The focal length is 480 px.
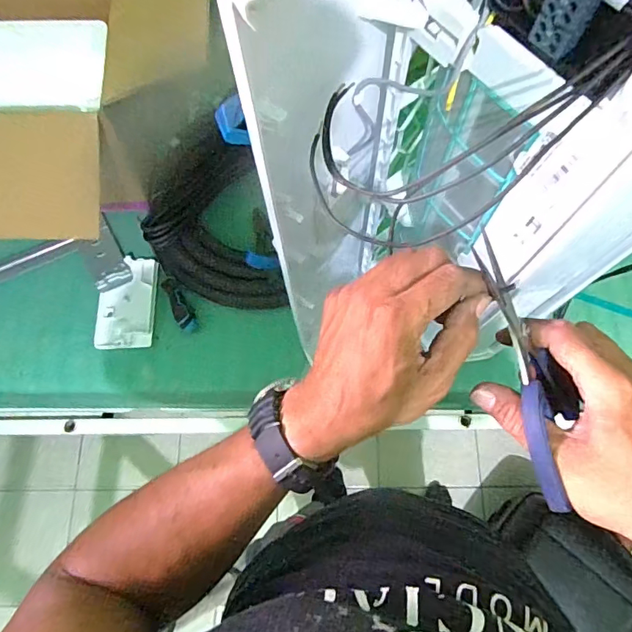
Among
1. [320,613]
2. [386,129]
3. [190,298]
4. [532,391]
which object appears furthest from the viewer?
[190,298]

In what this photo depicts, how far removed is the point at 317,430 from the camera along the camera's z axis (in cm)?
29.2

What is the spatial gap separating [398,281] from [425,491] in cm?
122.9

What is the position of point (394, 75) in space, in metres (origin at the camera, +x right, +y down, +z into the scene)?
(0.072, -0.219, 0.429)

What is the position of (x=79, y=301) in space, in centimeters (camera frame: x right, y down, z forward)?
(-40.6, -2.5, 82.2)

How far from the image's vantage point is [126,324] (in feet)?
2.70

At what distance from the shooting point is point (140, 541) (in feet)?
1.06

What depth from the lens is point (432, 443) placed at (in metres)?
1.38

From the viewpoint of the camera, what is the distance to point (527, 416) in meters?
0.28

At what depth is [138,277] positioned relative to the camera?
84.9 cm

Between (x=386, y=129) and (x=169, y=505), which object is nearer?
(x=169, y=505)

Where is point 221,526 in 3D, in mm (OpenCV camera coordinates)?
(-62, 139, 319)

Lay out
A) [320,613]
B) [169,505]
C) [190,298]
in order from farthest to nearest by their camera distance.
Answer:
[190,298]
[169,505]
[320,613]

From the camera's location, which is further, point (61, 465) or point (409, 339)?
point (61, 465)

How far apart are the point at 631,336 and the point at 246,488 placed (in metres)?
0.80

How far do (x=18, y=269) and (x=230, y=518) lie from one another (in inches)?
28.91

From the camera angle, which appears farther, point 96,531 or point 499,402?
point 96,531

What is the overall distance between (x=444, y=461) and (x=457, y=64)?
3.959ft

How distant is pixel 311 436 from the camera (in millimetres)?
294

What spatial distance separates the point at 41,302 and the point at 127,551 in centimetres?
63.4

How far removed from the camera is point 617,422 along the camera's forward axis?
0.864ft

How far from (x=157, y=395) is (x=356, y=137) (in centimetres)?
55.4

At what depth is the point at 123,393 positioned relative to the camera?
812mm
